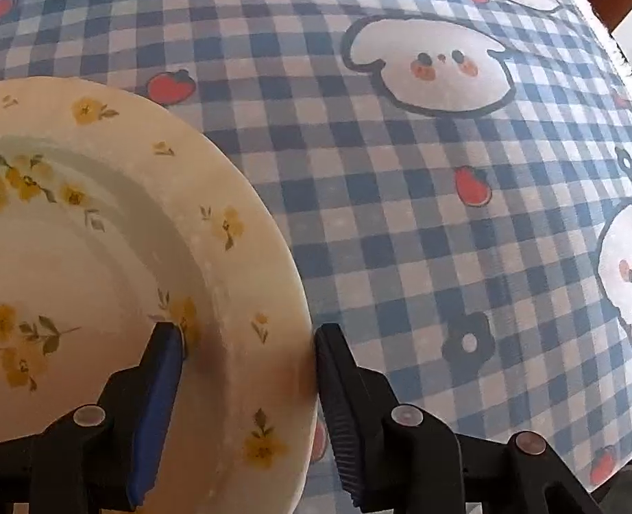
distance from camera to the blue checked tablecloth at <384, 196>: 185 mm
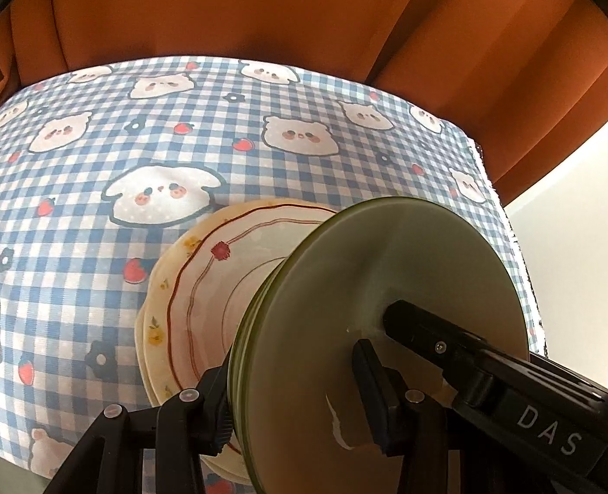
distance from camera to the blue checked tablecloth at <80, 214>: 183 mm
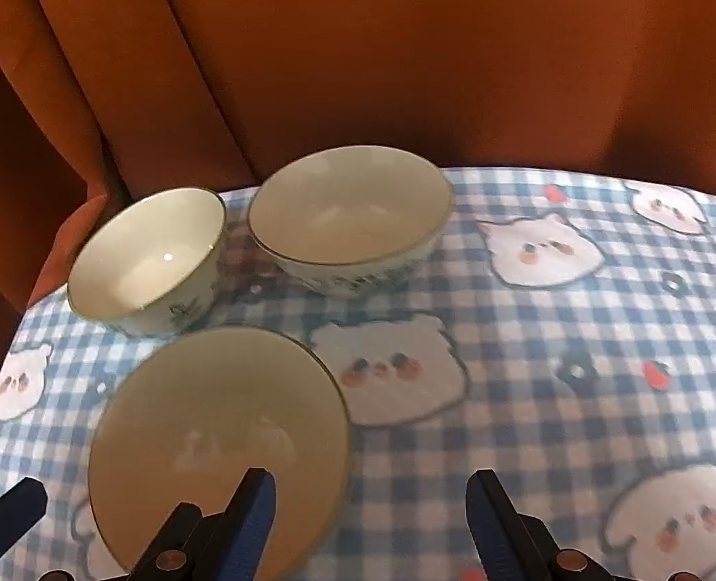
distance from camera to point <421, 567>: 171 mm
